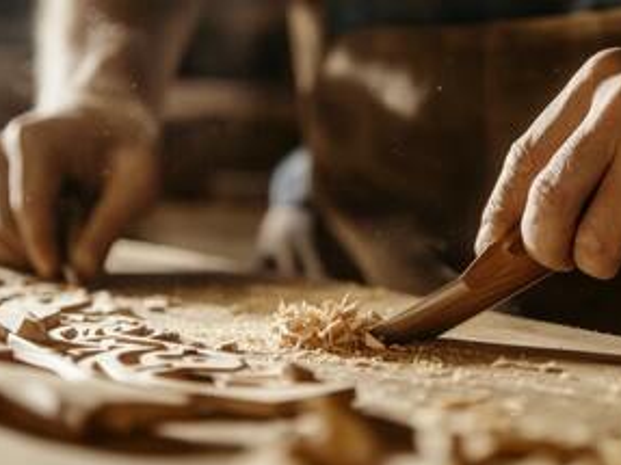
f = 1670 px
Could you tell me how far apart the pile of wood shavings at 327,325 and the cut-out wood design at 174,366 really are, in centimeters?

10.3 centimeters

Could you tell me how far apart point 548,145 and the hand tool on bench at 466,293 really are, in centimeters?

7.7 centimeters

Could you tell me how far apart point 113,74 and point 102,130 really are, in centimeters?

8.8 centimeters

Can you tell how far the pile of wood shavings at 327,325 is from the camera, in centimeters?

77.7 centimeters

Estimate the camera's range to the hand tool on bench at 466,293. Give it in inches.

30.5 inches

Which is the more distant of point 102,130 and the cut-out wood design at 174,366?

point 102,130

